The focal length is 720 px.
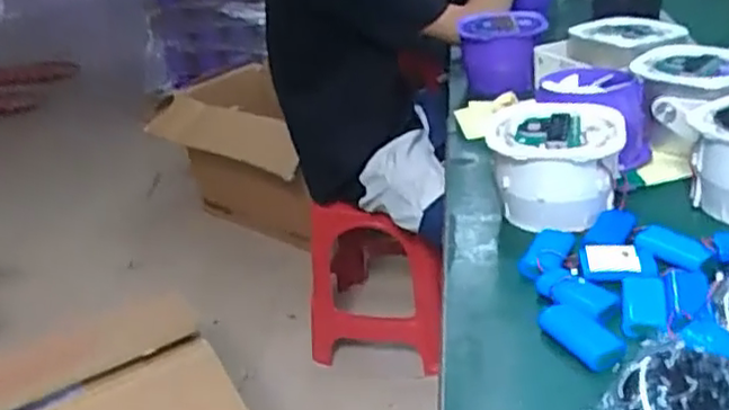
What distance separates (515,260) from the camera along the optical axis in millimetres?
679

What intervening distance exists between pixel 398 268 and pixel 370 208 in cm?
56.5

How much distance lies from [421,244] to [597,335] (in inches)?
35.68

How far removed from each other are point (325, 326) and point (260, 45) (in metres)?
1.51

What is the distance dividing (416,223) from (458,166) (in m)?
0.47

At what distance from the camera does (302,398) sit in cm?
164.4

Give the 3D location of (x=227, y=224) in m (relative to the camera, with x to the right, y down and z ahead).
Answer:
(-0.429, 0.062, 2.271)

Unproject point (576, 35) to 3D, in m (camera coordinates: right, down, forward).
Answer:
(0.323, -0.258, 1.092)

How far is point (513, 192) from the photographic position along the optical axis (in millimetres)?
755

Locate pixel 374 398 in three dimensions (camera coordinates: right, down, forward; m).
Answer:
(0.023, 0.422, 1.575)

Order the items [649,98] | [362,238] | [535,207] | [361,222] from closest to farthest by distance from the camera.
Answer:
[535,207] → [649,98] → [361,222] → [362,238]

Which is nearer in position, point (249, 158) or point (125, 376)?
point (125, 376)

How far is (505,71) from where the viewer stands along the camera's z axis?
119.5 cm

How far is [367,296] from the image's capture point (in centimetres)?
207.1

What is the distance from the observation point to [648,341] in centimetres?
57.8

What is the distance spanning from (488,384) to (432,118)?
101.3 cm

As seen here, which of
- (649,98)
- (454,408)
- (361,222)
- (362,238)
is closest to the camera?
(454,408)

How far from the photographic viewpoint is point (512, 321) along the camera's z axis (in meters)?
0.63

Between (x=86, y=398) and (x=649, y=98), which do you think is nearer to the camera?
(x=649, y=98)

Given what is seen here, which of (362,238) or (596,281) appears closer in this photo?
(596,281)

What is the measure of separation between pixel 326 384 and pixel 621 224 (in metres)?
1.05

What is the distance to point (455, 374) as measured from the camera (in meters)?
0.57

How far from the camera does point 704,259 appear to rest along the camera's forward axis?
663 mm
